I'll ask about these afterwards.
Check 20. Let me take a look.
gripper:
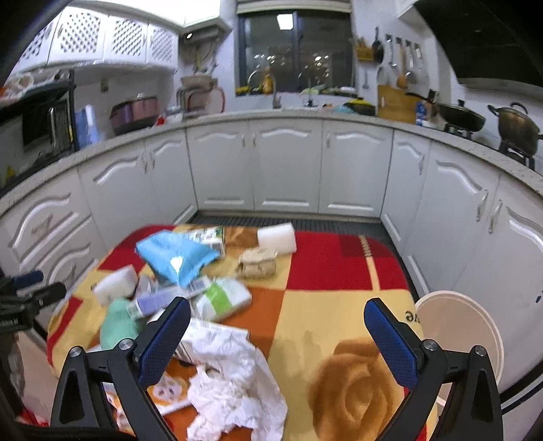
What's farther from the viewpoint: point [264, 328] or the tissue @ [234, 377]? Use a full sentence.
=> Comparing how far point [264, 328] and the tissue @ [234, 377] are from the camera, the farther is point [264, 328].
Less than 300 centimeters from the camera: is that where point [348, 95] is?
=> yes
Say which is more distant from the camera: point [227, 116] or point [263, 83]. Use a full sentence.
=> Checking point [227, 116] against point [263, 83], the farther from the camera turns out to be point [263, 83].
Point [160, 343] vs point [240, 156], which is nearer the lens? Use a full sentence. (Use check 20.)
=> The nearer to the camera, of point [160, 343] and point [240, 156], is point [160, 343].
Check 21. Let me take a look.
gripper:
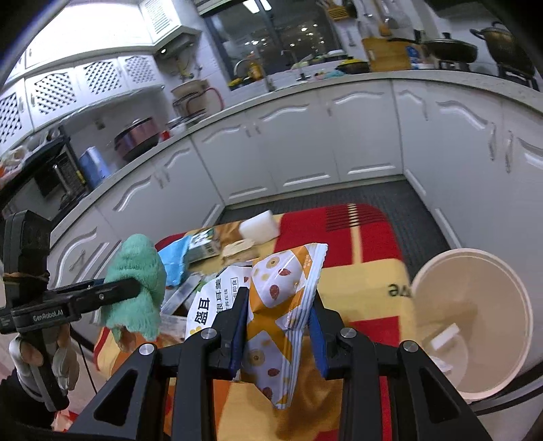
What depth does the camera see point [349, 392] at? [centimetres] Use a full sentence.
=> Relative to the camera, point [349, 392] sits at a depth of 4.9 centimeters.
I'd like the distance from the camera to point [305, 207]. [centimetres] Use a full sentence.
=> Measured from the camera, point [305, 207] is 137.6 centimeters away.
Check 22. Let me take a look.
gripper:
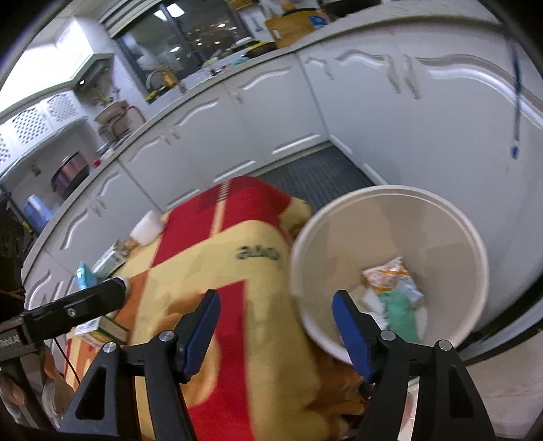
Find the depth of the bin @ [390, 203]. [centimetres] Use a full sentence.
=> From the viewpoint of this photo, the bin @ [390, 203] is 30.3 centimeters away.
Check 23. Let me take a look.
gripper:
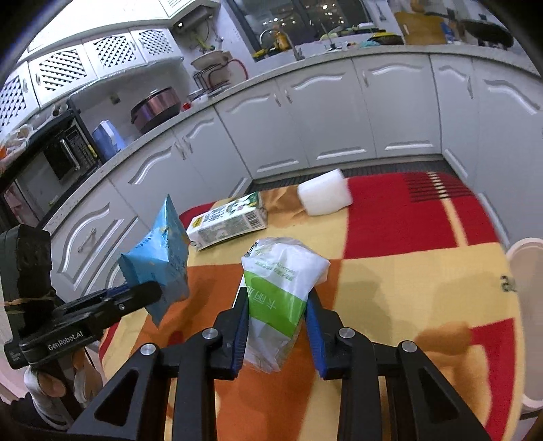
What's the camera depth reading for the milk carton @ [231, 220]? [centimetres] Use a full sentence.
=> The distance between the lens and the milk carton @ [231, 220] is 27.5 centimeters.
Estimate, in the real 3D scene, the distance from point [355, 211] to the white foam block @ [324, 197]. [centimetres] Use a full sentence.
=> The vector from point [355, 211] to the white foam block @ [324, 197] has a length of 4.3 centimeters.
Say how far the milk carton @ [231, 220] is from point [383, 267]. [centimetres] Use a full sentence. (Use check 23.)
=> The direct distance between the milk carton @ [231, 220] and point [383, 267] works out to 19.5 centimeters.
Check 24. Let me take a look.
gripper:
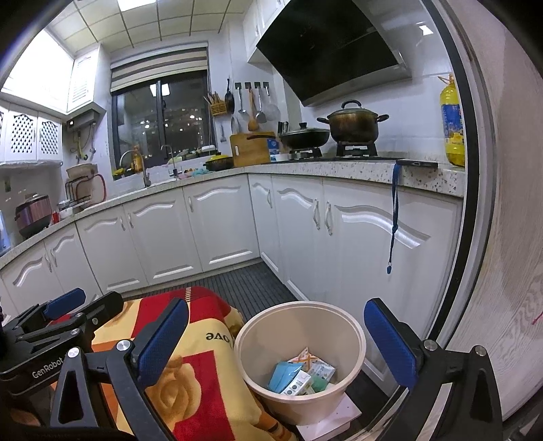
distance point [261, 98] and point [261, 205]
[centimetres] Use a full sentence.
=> From point [261, 98] to point [261, 205] it is 104.4 centimeters.
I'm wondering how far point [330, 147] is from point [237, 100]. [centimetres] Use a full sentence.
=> From point [237, 100] to point [330, 147] it is 92.0 centimeters.
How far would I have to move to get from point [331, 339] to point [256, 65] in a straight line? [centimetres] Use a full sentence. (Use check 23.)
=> A string stretched from point [331, 339] to point [256, 65] would measure 193.6 centimeters.
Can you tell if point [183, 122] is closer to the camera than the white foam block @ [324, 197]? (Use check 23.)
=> no
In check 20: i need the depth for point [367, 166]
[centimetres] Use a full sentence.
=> Looking through the camera, point [367, 166] is about 121.2 centimeters away.
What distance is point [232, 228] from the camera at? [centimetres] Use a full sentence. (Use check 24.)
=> The estimated depth of point [232, 228] from the camera is 152.7 centimeters.
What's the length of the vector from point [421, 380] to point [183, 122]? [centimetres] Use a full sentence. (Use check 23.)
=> The distance from point [421, 380] to point [183, 122] is 126.5 centimeters.
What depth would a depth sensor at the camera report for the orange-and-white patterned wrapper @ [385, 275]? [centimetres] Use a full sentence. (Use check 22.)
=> In camera coordinates, the orange-and-white patterned wrapper @ [385, 275] has a depth of 37.5 centimeters.
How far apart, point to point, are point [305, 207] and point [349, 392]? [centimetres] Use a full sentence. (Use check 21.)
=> The actual distance between point [305, 207] and point [349, 392] is close to 136.7 centimeters.
